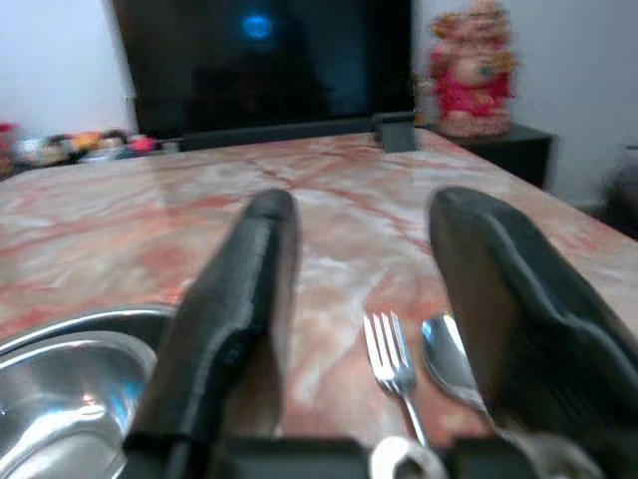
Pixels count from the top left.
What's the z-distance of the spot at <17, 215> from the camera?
56.8 cm
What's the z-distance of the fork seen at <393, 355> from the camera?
23.8 cm
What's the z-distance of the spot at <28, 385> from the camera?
19.5 cm
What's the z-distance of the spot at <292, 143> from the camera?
85.7 cm
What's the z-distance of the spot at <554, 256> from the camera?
6.5 cm
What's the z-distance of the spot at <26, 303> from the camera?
33.3 cm
